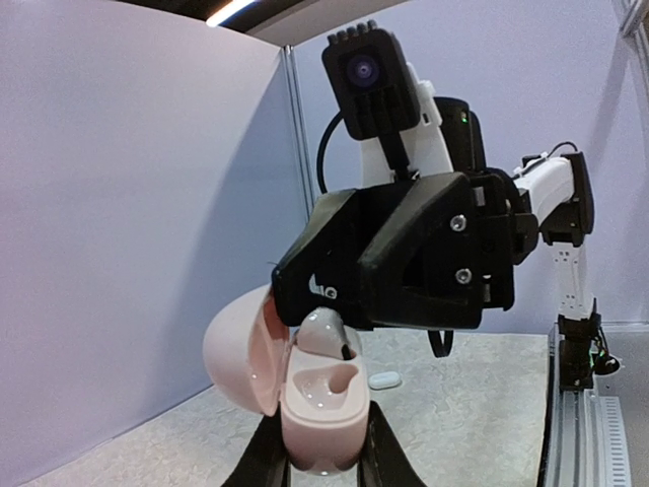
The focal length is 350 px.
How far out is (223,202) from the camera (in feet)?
2.81

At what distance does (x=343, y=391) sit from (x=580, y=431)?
570mm

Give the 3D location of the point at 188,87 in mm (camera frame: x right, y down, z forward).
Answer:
(-331, -374, 758)

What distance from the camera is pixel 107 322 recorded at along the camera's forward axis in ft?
1.92

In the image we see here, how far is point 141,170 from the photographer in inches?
26.22

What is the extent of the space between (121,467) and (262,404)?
2.081ft

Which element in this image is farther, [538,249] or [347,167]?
[347,167]

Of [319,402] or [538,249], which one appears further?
[538,249]

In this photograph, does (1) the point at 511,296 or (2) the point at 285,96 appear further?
(2) the point at 285,96

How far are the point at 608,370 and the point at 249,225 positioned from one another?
0.93 m

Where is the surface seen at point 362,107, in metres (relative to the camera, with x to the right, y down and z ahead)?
(0.019, -0.061, 0.152)

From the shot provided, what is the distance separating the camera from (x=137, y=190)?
2.158ft

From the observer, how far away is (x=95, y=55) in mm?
551

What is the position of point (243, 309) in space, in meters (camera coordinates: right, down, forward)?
(-0.019, 0.018, 0.083)

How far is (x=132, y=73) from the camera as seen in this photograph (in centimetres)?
62.9

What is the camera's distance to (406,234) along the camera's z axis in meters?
0.10

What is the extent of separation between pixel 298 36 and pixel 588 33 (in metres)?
2.03

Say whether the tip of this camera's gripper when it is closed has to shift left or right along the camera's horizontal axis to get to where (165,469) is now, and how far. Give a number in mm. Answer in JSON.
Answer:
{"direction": "left", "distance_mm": 267}

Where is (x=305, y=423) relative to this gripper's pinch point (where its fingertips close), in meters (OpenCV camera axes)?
(-0.004, -0.014, -0.027)

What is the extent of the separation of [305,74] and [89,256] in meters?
0.85

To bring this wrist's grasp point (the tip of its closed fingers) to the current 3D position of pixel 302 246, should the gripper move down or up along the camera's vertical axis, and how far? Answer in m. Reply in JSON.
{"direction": "up", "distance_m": 0.050}

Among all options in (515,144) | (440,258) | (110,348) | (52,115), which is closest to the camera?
(440,258)

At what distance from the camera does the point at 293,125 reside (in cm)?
109.8

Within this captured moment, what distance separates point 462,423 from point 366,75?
56.9 centimetres

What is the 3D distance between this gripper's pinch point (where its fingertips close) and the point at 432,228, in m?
0.07

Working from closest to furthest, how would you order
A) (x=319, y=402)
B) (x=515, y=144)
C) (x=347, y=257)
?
(x=319, y=402) < (x=347, y=257) < (x=515, y=144)

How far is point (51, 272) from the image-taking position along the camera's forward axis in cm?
49.7
